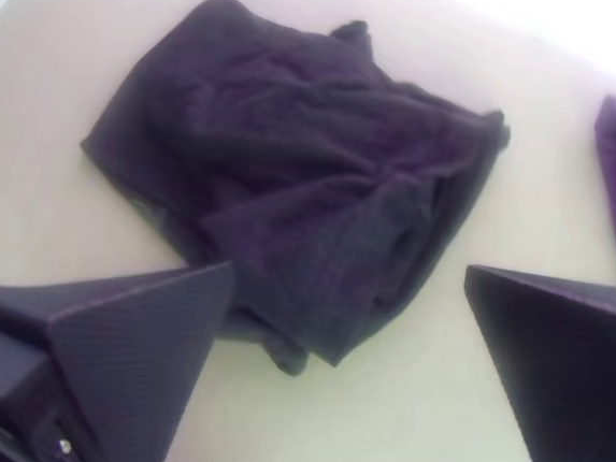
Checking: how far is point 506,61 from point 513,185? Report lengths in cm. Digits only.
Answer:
12.4
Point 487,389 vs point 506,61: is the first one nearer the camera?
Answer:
Yes
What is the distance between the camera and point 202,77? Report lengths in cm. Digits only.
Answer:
27.8
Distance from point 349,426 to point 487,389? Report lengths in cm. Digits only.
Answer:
9.6
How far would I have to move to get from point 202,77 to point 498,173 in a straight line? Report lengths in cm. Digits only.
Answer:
24.9
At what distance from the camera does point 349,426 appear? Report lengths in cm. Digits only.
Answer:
22.6
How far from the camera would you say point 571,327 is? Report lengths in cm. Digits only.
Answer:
5.4
